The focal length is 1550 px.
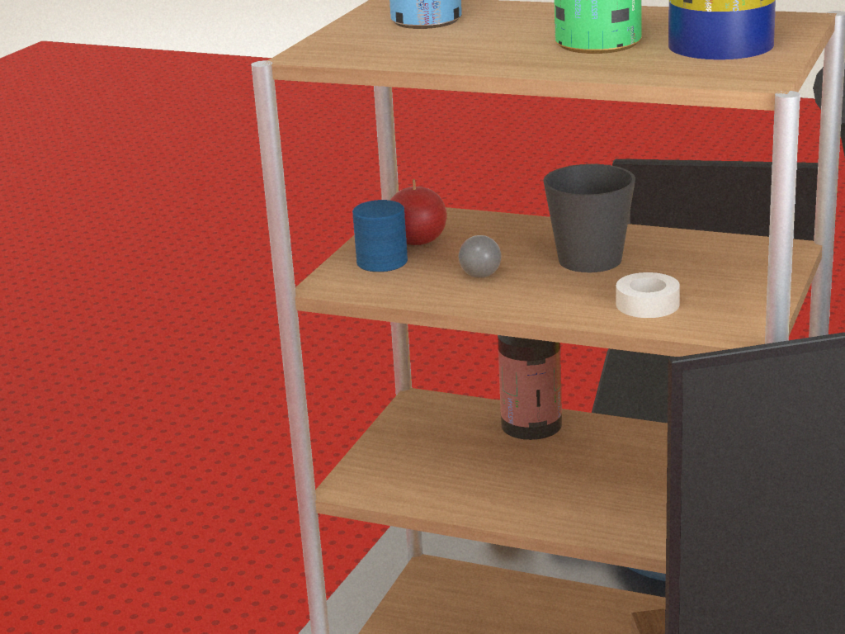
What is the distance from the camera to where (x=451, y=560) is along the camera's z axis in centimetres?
180.6

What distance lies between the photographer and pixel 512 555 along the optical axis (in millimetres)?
1832

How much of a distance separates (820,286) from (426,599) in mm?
572

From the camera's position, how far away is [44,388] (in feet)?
13.516

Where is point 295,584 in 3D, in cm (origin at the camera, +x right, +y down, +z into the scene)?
(-26.4, 55.9, 322.8)

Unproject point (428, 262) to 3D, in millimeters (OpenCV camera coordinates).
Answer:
(6, -52, 1484)

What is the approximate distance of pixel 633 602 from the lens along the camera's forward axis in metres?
1.711

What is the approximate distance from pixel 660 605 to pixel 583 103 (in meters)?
4.579

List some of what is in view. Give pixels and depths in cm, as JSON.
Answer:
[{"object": "ball", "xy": [479, 256], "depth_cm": 141.9}, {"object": "cylinder", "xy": [380, 235], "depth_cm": 145.3}]

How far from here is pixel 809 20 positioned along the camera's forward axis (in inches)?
53.80

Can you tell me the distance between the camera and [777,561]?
4.148 feet

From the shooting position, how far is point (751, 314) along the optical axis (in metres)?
1.339

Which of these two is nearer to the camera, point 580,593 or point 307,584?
point 307,584

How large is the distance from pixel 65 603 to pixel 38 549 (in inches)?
9.30

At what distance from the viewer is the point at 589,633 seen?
65.54 inches

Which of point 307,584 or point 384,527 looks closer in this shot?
point 307,584

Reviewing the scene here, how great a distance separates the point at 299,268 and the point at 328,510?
3272 millimetres
